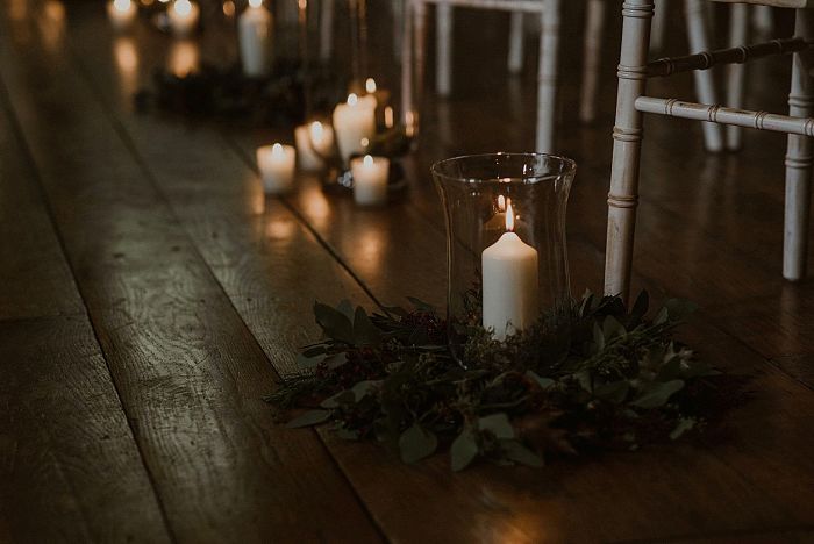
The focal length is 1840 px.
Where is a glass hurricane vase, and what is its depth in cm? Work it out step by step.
Pixel: (504, 240)
Edges: (499, 340), (508, 154)
Size in pixels = sqrt((508 - 499)^2 + (340 - 154)^2) = 186 px
Physical size: about 21.7 cm
Depth = focal length * physical size / size in pixels = 1840 * 21.7 / 186 = 214.7 cm
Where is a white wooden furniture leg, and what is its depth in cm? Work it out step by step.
Pixel: (799, 156)
Edges: (794, 279), (806, 9)
Size in pixels = sqrt((806 - 794)^2 + (279 - 9)^2) = 270 px
Physical size: about 37.5 cm
Depth = focal length * physical size / size in pixels = 1840 * 37.5 / 270 = 255.6 cm
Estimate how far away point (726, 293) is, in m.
2.560
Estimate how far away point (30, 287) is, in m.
2.602
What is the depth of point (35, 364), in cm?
230.6
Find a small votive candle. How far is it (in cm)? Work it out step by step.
Pixel: (277, 167)
Edges: (275, 144), (278, 193)
Size in pixels = sqrt((278 - 275)^2 + (193 - 144)^2) = 49 px
Physical size: about 8.3 cm
Depth = focal length * physical size / size in pixels = 1840 * 8.3 / 49 = 311.7 cm
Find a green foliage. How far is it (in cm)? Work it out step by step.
Pixel: (504, 380)
Edges: (270, 398), (720, 377)
Size in pixels = sqrt((720 - 270)^2 + (398 - 377)^2) = 450 px
Physical size: about 51.6 cm
Depth = focal length * physical size / size in pixels = 1840 * 51.6 / 450 = 211.0 cm
